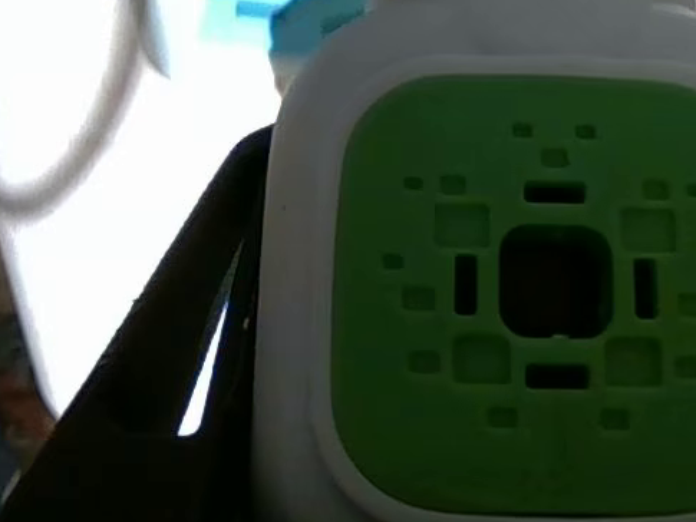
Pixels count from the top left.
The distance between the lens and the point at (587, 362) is 74 millimeters.
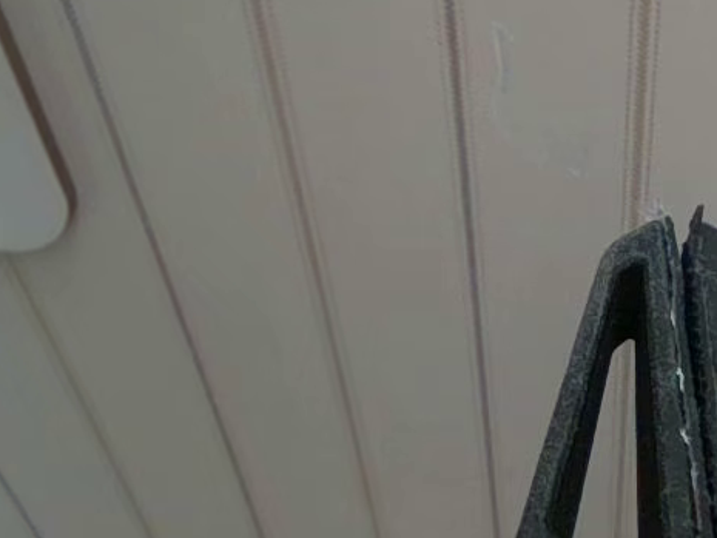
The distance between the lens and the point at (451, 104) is 631 millimeters.
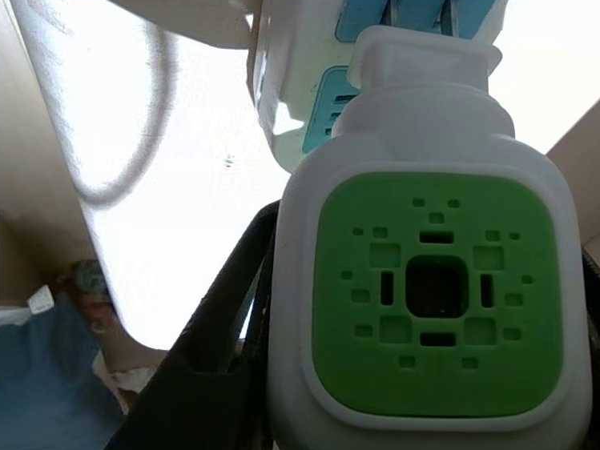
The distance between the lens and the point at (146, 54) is 147 millimeters.
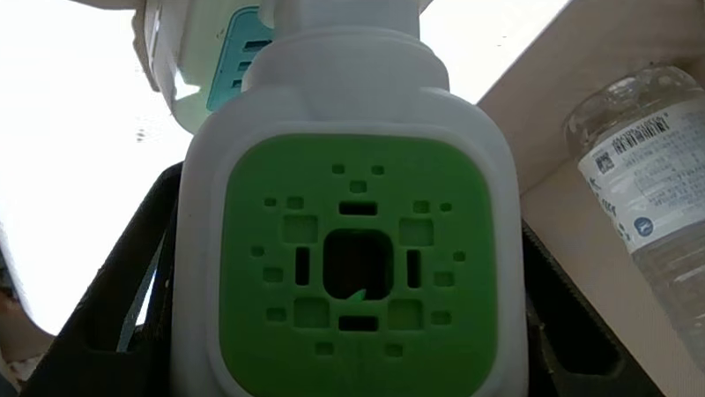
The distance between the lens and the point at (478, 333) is 77 millimeters.
